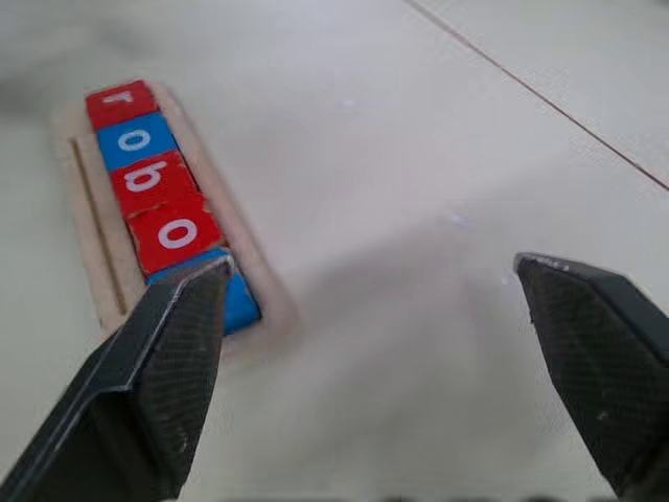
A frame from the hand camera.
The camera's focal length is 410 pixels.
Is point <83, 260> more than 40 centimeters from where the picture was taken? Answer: no
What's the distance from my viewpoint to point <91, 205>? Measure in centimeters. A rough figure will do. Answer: 17 centimeters
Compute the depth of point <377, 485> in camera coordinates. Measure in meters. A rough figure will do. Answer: 0.12 meters
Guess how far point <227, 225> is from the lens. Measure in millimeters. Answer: 171 millimeters
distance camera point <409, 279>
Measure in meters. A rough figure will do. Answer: 0.16 meters
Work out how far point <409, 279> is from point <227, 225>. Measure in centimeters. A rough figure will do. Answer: 8 centimeters
